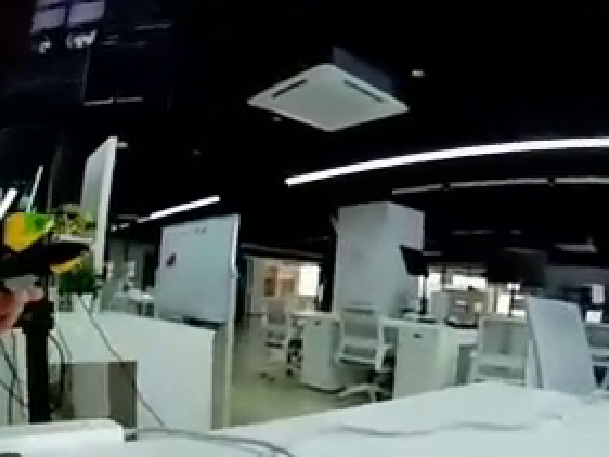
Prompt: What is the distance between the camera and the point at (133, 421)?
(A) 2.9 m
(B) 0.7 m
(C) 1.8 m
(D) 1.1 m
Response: (C)

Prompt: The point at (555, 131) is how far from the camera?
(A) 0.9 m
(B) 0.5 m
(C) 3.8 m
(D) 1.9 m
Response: (C)

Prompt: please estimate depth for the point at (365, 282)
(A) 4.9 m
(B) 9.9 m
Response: (A)

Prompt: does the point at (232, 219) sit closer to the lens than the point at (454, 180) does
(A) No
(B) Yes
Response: (B)

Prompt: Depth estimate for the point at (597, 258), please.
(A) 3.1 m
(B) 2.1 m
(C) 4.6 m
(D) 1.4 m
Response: (C)

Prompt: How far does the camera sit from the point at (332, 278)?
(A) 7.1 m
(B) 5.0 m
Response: (B)

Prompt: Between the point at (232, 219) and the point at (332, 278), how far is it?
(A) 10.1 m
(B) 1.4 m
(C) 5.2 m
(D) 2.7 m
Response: (D)

